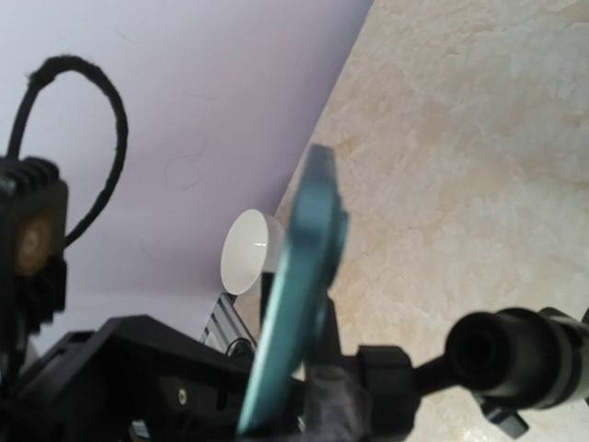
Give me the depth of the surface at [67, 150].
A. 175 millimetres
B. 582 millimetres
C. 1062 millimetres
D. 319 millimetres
B.
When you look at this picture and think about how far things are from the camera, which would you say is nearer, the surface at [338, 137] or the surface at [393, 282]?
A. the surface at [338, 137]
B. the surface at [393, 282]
B.
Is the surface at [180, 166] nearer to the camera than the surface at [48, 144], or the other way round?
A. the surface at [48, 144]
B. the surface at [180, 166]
A.
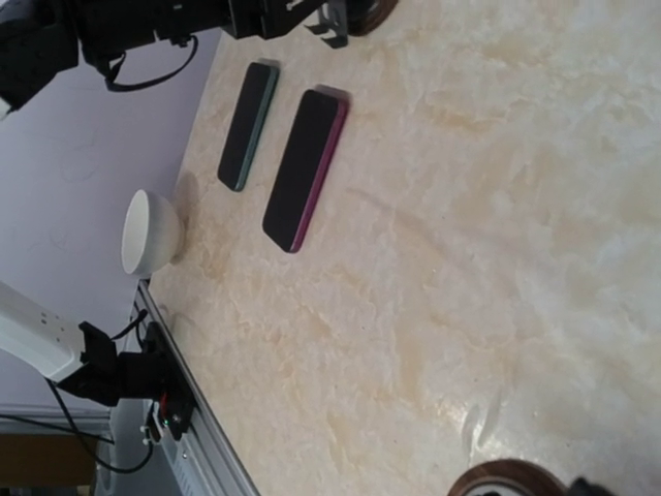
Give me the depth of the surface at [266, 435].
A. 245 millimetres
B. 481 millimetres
B.
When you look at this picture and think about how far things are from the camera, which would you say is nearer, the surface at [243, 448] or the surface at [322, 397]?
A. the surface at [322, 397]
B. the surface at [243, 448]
A.
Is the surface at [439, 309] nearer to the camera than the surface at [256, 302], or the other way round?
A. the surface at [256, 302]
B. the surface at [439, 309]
B.
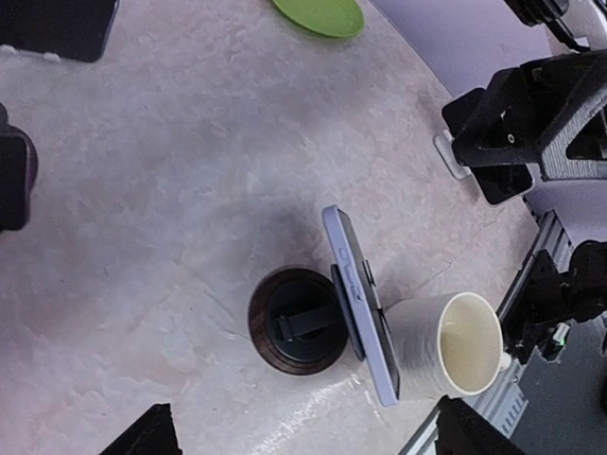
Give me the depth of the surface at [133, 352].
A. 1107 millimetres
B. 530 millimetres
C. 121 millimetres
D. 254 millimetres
D.
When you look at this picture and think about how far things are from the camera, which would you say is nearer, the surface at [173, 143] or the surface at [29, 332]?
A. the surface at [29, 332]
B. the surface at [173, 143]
A.
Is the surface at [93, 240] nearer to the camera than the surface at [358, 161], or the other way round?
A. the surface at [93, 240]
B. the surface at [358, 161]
A.
